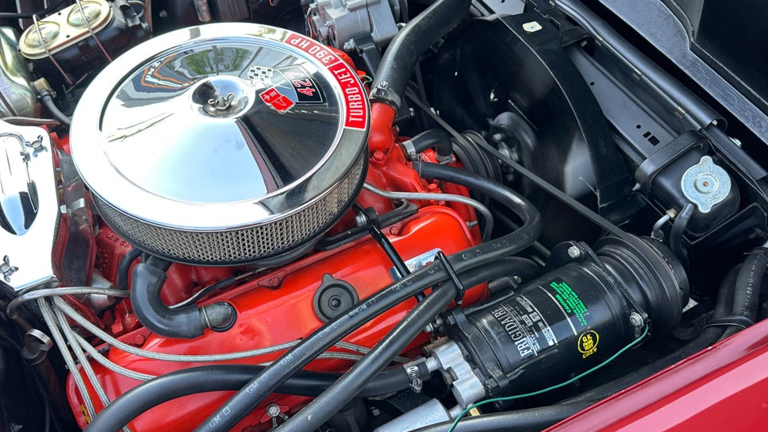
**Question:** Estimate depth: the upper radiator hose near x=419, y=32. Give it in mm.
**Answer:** 1243

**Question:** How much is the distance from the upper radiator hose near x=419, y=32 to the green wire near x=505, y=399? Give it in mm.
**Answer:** 514

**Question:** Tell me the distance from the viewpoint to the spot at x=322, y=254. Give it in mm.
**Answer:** 1070

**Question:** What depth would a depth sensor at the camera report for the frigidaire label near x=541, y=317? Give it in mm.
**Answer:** 1006

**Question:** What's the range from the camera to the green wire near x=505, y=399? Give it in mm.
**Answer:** 1001

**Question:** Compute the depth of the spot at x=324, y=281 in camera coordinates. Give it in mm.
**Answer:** 1046

